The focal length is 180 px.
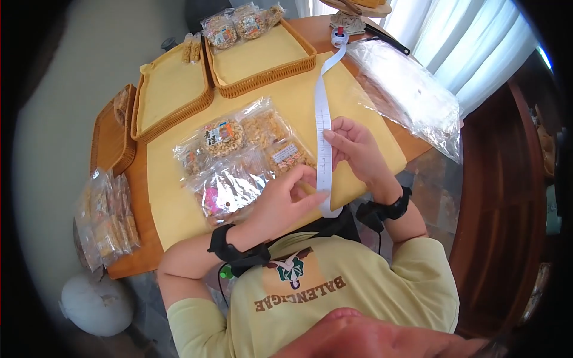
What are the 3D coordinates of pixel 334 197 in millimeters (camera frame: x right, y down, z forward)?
(75, 40, 314)

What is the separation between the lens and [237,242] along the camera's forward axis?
0.228 meters

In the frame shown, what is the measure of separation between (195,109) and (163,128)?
10.1 centimetres

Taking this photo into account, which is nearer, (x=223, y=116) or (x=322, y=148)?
(x=322, y=148)

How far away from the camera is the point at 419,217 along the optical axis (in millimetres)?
275

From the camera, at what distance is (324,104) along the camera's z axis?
0.863ft

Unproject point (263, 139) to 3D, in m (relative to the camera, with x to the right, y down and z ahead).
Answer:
(-0.051, -0.065, 0.331)

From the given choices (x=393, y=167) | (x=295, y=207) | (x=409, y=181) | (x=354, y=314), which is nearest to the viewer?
(x=354, y=314)

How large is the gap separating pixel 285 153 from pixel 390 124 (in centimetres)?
24.3

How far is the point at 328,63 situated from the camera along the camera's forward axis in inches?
14.88

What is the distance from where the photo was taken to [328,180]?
25.3 cm

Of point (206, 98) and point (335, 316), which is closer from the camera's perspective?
point (335, 316)

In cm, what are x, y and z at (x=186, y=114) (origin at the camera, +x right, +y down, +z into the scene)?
(-24.5, -14.0, 36.2)

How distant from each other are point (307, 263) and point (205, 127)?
298 millimetres

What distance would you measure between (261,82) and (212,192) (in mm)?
263

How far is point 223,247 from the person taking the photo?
0.219 m

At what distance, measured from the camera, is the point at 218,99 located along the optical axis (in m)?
0.383

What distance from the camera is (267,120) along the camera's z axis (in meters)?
0.335

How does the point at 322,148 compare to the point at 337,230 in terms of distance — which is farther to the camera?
the point at 337,230

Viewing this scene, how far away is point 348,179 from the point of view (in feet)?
1.031

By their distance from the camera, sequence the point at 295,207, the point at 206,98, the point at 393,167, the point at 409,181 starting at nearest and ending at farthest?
the point at 295,207 → the point at 393,167 → the point at 206,98 → the point at 409,181

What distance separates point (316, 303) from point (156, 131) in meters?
0.483

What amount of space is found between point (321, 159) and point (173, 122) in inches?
14.24
